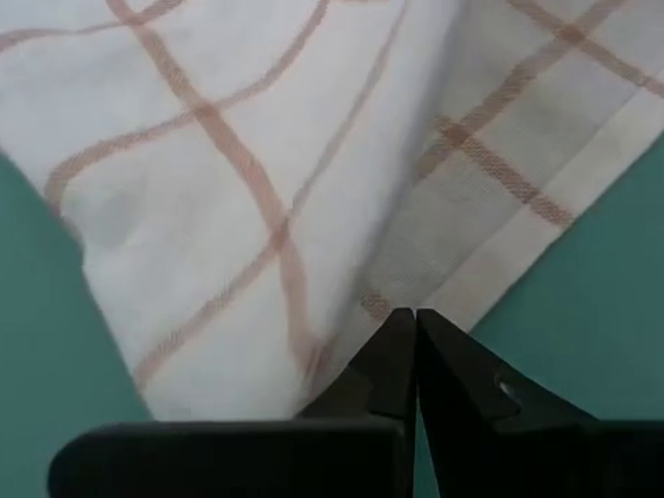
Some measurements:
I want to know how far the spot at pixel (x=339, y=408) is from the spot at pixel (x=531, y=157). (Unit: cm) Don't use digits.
Eleven centimetres

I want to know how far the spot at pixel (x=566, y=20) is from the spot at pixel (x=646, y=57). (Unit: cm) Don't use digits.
Three centimetres

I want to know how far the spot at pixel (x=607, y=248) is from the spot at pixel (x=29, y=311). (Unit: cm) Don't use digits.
Eighteen centimetres

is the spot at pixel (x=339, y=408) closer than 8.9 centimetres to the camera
Yep

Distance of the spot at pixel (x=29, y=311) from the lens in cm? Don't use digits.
Fourteen centimetres

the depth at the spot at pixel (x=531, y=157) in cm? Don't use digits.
Fourteen centimetres

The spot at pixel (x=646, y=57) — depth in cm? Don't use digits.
Fourteen centimetres

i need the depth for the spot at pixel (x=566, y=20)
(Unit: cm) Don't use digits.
Fifteen centimetres

